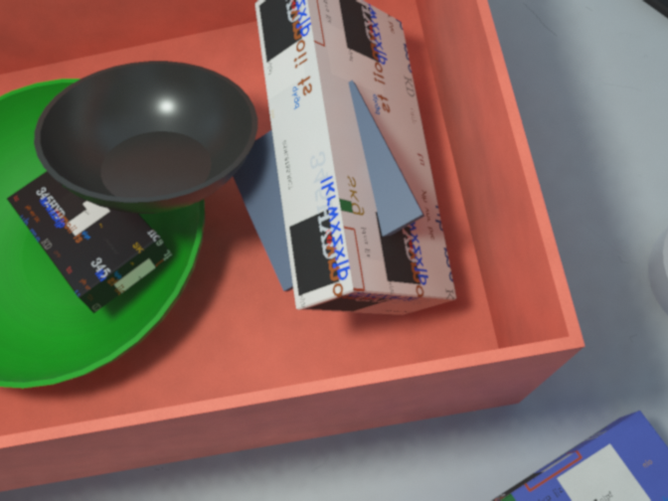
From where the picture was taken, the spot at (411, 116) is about 0.41 m away.
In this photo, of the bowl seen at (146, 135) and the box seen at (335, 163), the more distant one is the bowl.
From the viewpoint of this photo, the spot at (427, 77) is 0.47 m away.
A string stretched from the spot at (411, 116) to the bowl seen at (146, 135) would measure 0.15 m.
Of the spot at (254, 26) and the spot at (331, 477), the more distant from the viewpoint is the spot at (254, 26).
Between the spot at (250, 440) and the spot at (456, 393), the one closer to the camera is the spot at (456, 393).
